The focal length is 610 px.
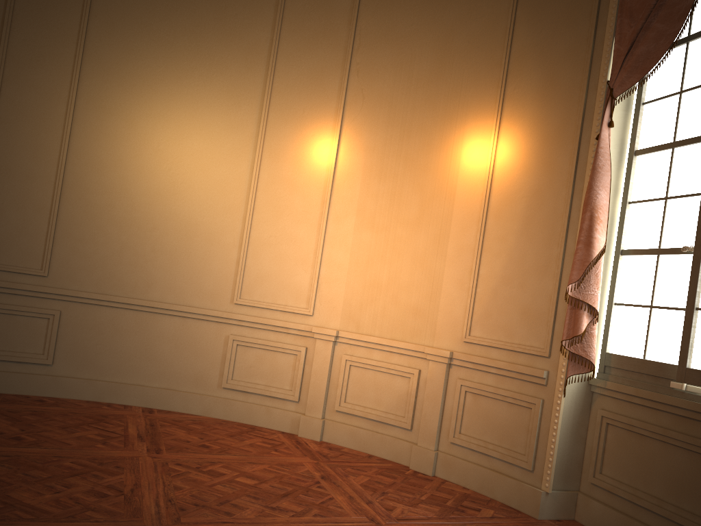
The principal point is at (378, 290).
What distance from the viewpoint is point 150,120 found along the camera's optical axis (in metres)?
5.13

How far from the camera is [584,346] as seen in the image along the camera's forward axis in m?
3.59

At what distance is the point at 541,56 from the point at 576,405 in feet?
7.65

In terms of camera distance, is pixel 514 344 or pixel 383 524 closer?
pixel 383 524

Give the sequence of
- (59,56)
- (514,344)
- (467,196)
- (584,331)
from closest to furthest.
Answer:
(584,331)
(514,344)
(467,196)
(59,56)

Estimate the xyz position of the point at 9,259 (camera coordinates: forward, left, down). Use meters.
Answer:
(4.85, 2.95, -0.25)

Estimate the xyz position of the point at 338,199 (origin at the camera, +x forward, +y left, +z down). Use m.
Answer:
(4.96, 0.33, -0.75)

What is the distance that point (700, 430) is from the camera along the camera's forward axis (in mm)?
3087

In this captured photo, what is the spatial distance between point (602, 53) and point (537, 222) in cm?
110

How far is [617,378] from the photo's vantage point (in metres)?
3.60

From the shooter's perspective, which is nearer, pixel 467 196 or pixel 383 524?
pixel 383 524

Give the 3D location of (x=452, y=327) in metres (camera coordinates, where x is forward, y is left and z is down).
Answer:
(4.36, -0.53, 0.26)

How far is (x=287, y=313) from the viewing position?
5030 mm

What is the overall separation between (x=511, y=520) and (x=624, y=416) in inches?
35.5

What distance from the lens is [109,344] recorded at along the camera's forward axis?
5079mm

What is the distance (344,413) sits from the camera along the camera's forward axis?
479cm

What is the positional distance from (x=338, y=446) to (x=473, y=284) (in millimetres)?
1657

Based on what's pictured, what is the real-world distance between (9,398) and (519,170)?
4.20 m

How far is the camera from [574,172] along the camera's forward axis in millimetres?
3786

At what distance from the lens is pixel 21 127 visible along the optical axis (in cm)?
485

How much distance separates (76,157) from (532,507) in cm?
439

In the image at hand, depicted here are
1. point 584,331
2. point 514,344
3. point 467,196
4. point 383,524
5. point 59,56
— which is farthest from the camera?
point 59,56
